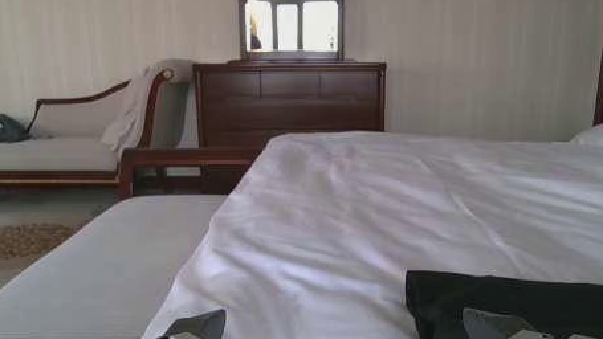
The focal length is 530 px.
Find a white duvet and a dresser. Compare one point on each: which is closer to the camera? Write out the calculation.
White duvet: pixel (305, 256), depth ≈ 65.8 cm
Dresser: pixel (252, 101), depth ≈ 319.7 cm
Depths: 65.8 < 319.7
Closer to the camera: white duvet
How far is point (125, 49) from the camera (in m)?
3.550
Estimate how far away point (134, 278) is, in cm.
103.7
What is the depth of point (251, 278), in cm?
57.4
